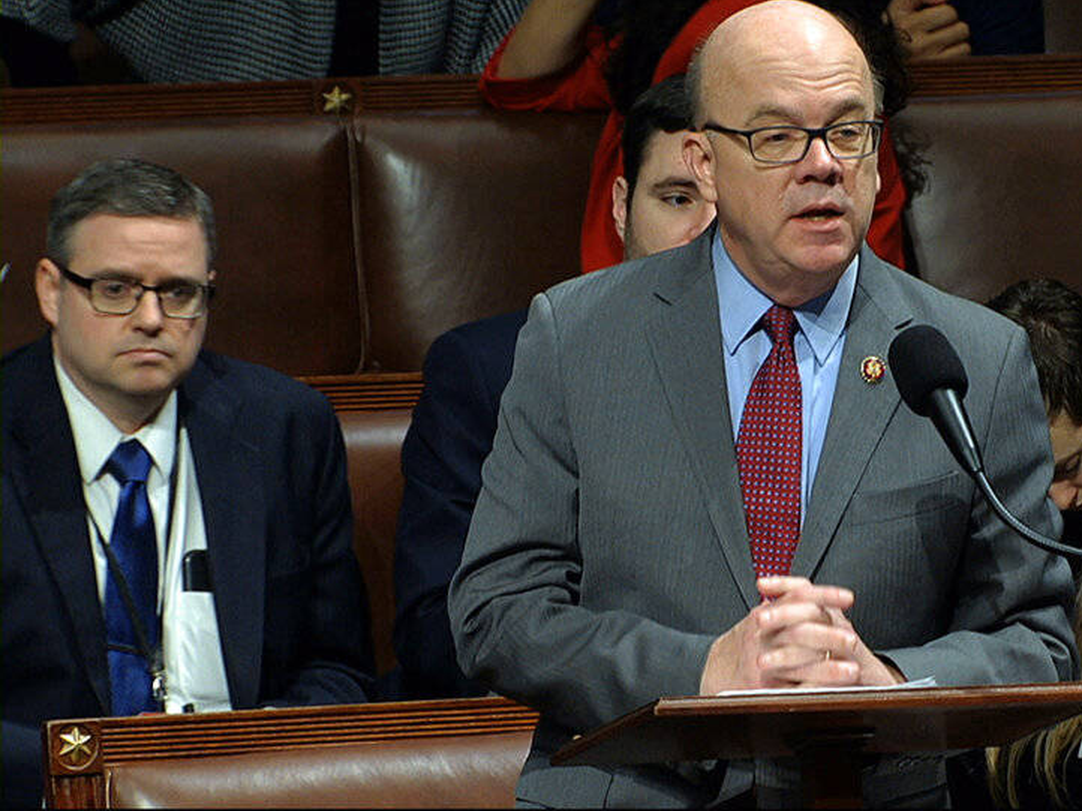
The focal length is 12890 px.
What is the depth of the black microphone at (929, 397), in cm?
976.8
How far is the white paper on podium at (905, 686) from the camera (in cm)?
955.3
